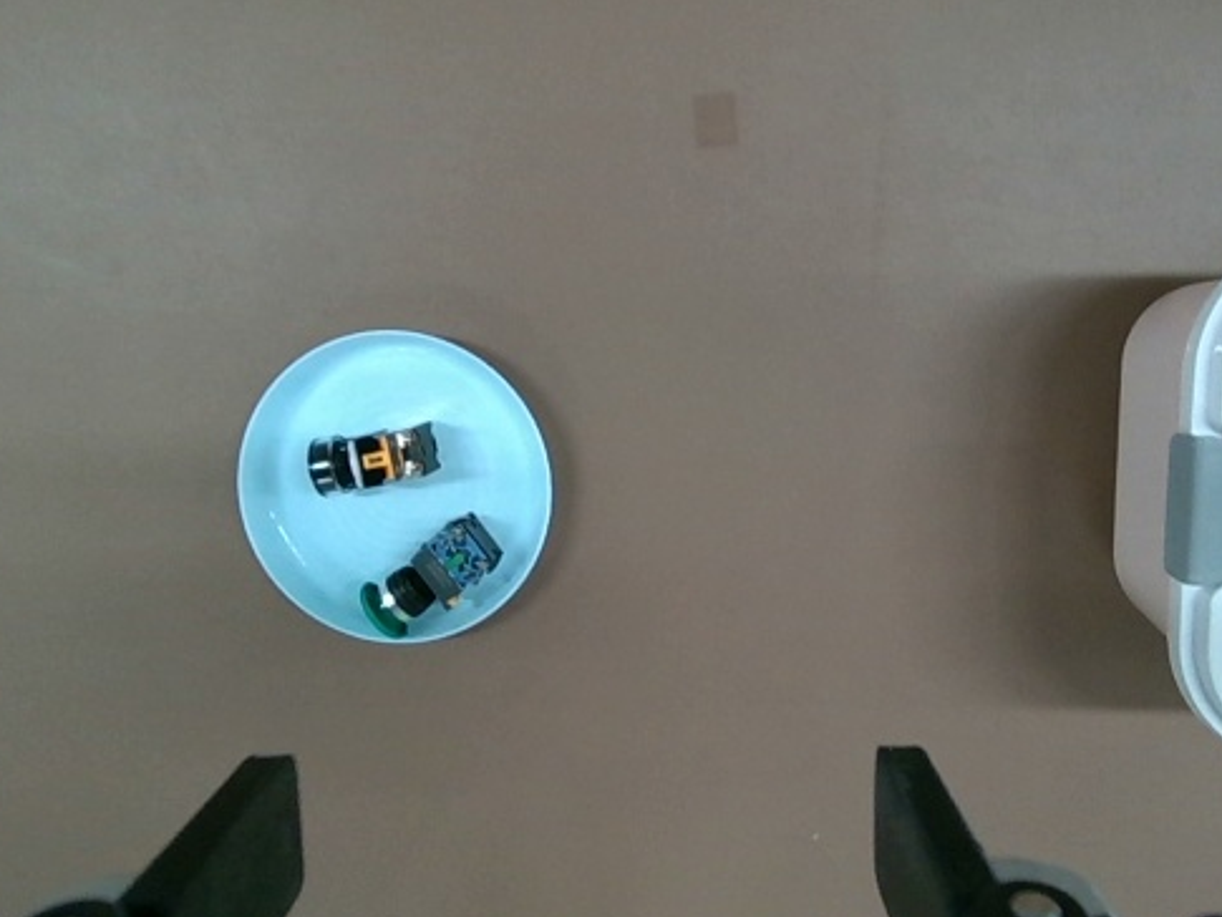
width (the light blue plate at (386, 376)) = 0.185 m.
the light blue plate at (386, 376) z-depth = 0.574 m.
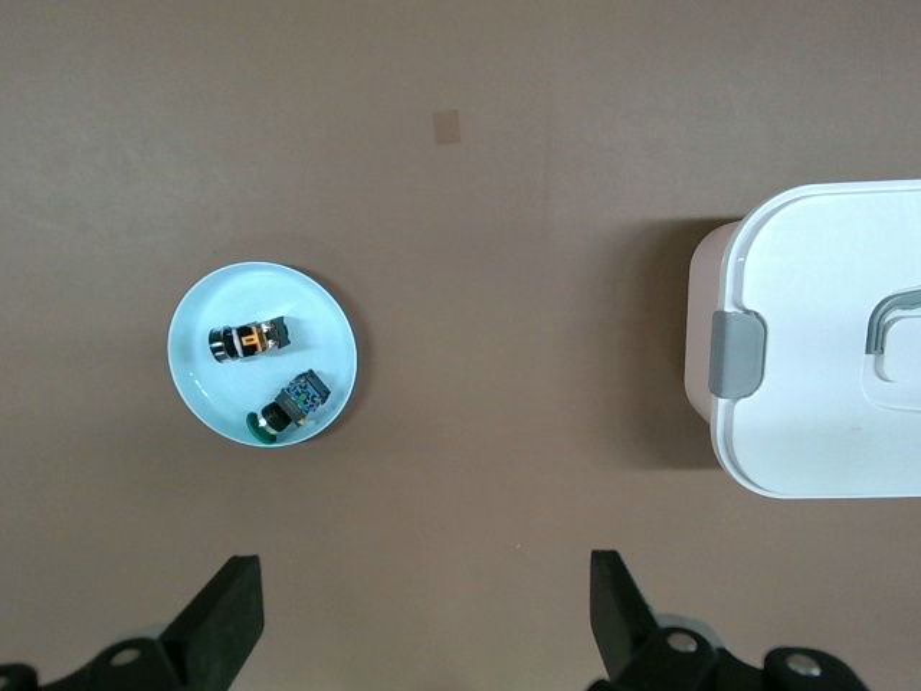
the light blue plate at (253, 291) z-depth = 0.544 m.
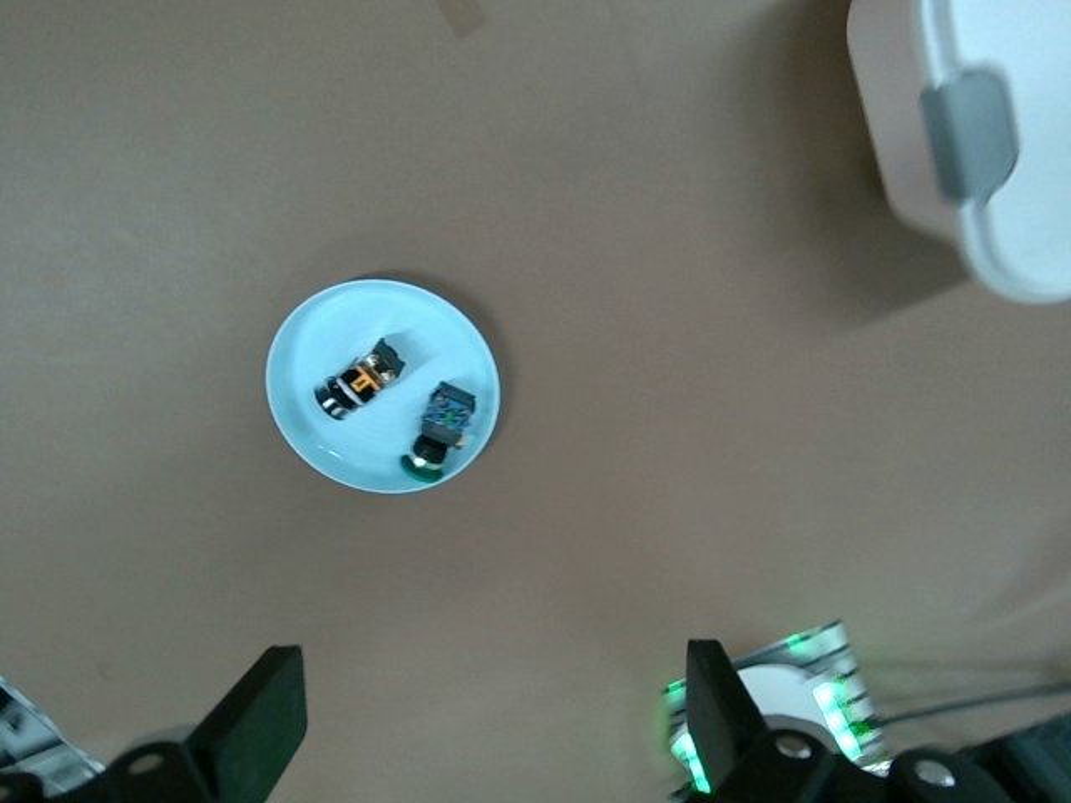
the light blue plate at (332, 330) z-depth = 0.514 m.
